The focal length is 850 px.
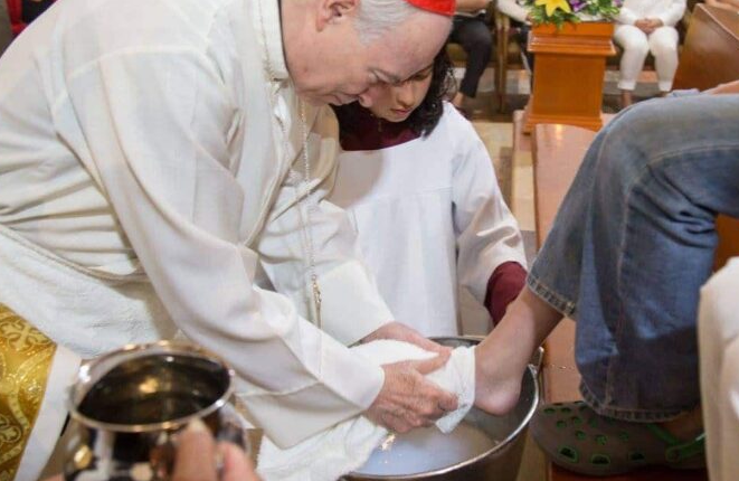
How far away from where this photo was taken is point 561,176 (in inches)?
119

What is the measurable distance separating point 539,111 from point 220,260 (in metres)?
3.60

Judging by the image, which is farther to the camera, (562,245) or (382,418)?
(382,418)

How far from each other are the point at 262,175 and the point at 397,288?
653mm

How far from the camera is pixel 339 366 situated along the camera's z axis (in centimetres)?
149

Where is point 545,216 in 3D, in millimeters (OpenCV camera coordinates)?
(519, -71, 2498)

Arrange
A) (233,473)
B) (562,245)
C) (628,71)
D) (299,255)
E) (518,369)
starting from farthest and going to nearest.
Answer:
(628,71) > (299,255) > (518,369) > (562,245) > (233,473)

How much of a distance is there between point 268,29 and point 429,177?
81 centimetres

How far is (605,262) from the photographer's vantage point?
46.1 inches

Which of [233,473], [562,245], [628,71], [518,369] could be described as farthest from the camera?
[628,71]

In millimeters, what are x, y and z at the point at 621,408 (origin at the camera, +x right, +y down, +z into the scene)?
(379, 253, 1272)

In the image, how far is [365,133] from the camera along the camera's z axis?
219 cm

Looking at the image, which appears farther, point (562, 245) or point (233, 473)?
point (562, 245)

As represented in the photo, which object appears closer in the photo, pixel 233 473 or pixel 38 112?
pixel 233 473

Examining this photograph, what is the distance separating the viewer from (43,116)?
1.45 metres

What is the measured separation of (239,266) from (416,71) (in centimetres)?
45

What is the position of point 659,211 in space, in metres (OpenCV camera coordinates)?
(0.37, -0.04, 1.08)

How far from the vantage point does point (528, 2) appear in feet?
15.7

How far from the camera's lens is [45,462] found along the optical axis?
142 centimetres

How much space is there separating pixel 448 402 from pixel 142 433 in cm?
93

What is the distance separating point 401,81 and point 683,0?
5.80 m

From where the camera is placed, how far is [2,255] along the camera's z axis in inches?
61.9

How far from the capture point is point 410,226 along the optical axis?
86.1 inches
